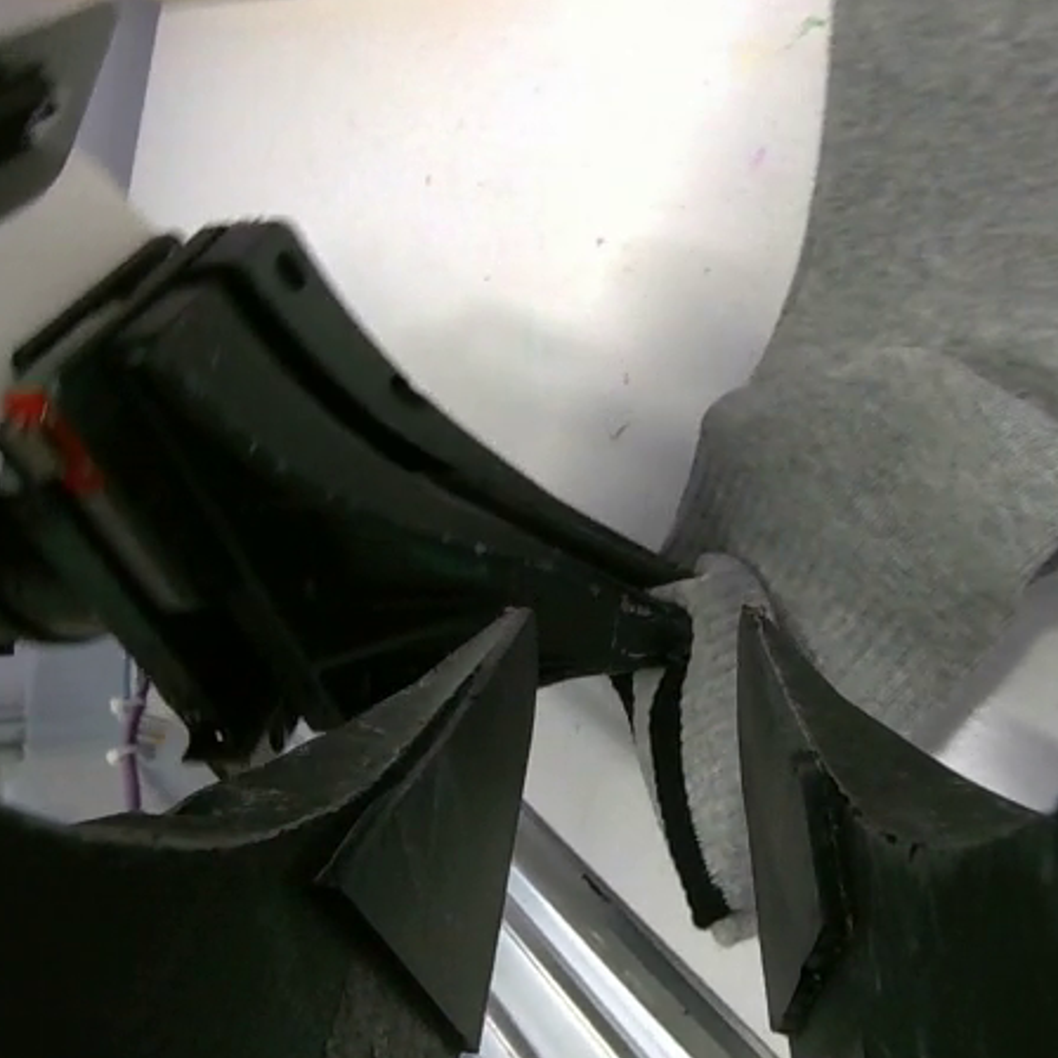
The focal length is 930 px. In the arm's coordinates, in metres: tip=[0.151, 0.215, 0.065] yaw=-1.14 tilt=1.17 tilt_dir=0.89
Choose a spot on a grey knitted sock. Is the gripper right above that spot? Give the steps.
Grey knitted sock: pixel (1002, 367)
Going straight down, the gripper lands at: (849, 631)
Error right in the image ≈ 0.034 m
Error up in the image ≈ 0.048 m
Image right, in the arm's axes = (cos(yaw), sin(yaw)) = (cos(-1.14), sin(-1.14)) = (0.418, -0.909)
Image up, in the arm's axes = (-sin(yaw), cos(yaw)) = (0.909, 0.418)
Move = error right × image right + error up × image up = 0.034 × (0.418, -0.909) + 0.048 × (0.909, 0.418) = (0.058, -0.011) m
Target = tip + move = (0.151, 0.215) + (0.058, -0.011) = (0.209, 0.204) m
Length of the move = √(0.058² + (-0.011)²) = 0.059 m
Lined up (within 0.02 m)? 0.059 ≥ 0.02, so no
